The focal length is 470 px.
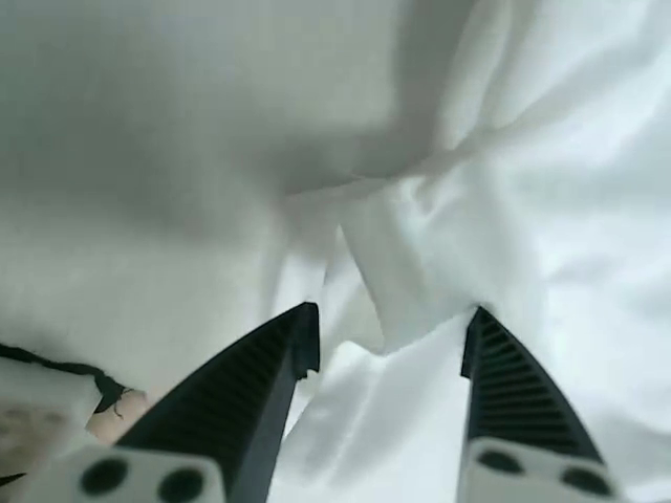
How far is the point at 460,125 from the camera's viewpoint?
13.1 centimetres

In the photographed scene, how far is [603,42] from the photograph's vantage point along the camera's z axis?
4.94 inches

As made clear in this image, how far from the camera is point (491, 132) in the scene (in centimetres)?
13.0

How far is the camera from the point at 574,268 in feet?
0.479

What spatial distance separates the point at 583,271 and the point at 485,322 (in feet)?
0.150

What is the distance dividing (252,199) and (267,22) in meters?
0.046

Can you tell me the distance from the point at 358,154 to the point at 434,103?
25 mm

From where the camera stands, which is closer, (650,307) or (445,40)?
(445,40)

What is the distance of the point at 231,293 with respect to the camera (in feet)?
0.473

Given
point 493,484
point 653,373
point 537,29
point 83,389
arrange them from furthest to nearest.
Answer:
1. point 653,373
2. point 83,389
3. point 537,29
4. point 493,484

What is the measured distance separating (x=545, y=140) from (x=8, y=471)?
18.5cm

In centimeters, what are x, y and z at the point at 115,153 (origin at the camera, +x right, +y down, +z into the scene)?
(-6.1, -2.6, 12.7)

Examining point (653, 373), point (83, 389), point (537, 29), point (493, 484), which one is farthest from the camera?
point (653, 373)

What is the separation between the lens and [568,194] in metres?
0.136

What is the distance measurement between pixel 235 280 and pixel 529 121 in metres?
0.095

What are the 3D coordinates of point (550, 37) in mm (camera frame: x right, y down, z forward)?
(53, -56, 123)

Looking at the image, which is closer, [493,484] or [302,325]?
[493,484]

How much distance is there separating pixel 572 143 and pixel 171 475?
0.407 ft

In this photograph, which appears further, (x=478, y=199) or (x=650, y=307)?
(x=650, y=307)

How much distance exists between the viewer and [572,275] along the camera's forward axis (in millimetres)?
147

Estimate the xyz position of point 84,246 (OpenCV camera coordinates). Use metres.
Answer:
(-0.074, -0.001, 0.134)

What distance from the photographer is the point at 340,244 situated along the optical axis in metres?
0.136

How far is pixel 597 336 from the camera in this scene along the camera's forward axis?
16.2 cm
